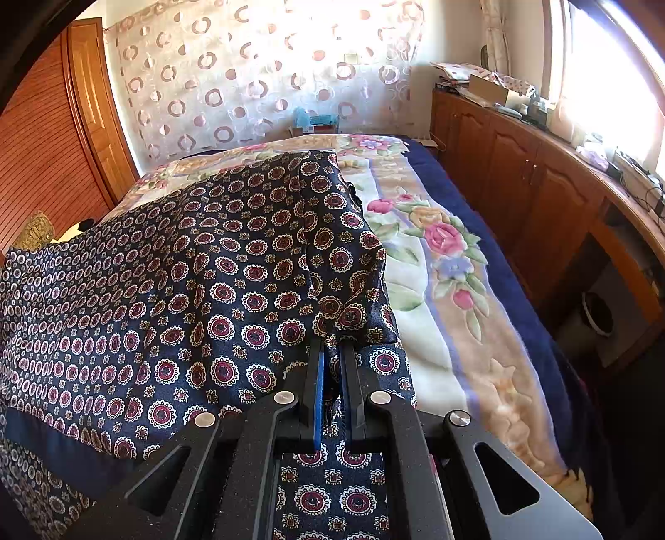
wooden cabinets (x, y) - 519,182
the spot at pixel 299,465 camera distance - 11.4 cm
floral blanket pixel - 441,266
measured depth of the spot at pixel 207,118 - 146.0 cm
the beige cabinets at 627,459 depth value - beige cabinets not found
